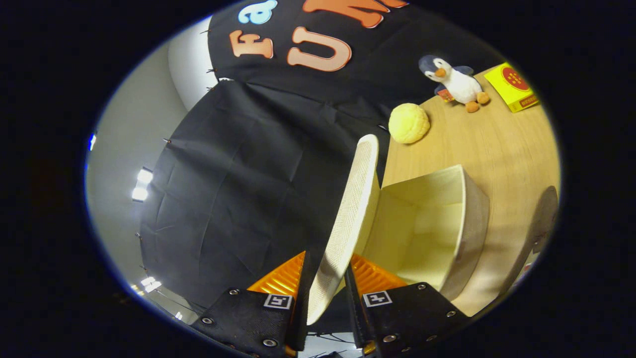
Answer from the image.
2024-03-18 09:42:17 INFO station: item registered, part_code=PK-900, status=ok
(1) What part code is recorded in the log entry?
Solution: PK-900
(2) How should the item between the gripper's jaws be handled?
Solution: Maintain a gentle, steady grip and move it slowly to avoid striking nearby items.
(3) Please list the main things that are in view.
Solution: Penguin toy, yellow ball, yellow box, pale open container, wooden surface, black cloth, large letters, gripper
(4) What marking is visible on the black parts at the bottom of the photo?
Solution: Black-and-white square markers
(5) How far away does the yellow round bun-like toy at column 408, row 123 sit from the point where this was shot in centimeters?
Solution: 45.2
